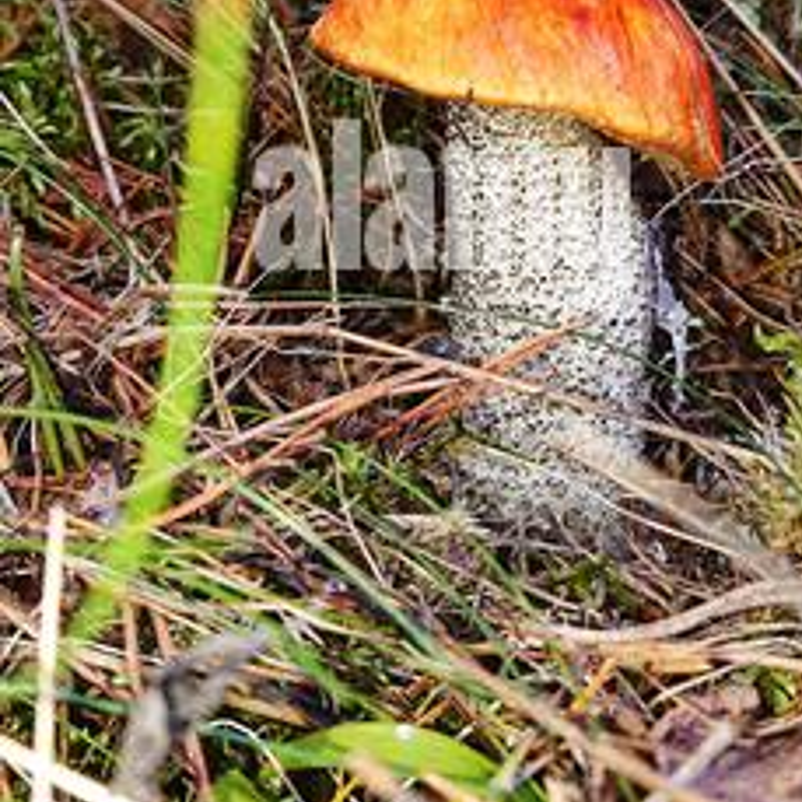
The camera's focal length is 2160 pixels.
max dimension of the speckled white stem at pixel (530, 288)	0.085 meters
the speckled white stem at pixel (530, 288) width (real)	0.039 meters
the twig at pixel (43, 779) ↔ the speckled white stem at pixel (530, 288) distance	0.147 meters
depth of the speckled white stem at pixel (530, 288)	0.435 meters
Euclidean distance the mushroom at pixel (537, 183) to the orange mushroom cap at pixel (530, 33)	0.045 meters
